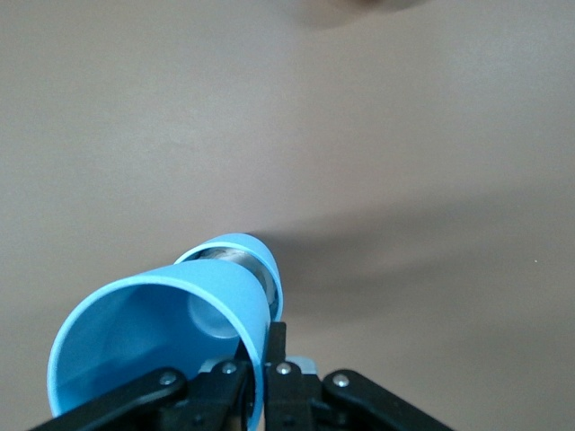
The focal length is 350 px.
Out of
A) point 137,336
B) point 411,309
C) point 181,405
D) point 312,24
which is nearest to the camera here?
point 181,405

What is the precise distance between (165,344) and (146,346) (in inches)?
0.64

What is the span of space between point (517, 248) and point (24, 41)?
48.9 cm

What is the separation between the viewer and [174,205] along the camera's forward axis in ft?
1.05

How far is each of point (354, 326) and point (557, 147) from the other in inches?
10.04

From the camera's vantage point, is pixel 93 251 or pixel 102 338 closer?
pixel 102 338

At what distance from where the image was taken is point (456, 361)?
1.135 feet

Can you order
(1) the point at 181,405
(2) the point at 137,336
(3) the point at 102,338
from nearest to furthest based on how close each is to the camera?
(1) the point at 181,405, (3) the point at 102,338, (2) the point at 137,336

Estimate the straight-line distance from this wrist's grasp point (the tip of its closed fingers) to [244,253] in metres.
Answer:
0.11

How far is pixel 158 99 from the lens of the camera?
0.31 meters

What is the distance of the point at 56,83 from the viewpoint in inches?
12.06

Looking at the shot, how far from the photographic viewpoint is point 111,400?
99 millimetres

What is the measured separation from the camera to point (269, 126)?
12.40 inches

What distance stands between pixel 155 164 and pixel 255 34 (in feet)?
0.48

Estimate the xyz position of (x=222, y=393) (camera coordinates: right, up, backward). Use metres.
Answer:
(-0.020, -0.052, -0.103)

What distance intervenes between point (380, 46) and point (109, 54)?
0.790 feet

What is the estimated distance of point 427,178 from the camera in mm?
323

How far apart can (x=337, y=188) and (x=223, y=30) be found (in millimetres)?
173

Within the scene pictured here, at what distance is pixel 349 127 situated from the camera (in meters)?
0.32

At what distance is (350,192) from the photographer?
0.32 meters

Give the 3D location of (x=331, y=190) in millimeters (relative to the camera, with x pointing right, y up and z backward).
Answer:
(38, 24, -323)

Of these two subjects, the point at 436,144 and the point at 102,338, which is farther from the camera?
the point at 436,144

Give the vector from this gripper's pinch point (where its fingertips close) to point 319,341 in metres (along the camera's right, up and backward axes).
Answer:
(0.040, -0.063, -0.177)

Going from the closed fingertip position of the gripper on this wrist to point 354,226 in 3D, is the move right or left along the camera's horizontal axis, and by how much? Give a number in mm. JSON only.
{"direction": "right", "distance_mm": 71}

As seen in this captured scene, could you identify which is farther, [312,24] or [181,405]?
[312,24]

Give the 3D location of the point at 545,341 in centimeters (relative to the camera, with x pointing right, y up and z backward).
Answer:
(25.7, -12.5, -34.5)

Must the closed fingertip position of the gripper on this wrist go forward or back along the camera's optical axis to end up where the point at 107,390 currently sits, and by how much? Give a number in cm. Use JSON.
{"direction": "back", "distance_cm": 2.0}
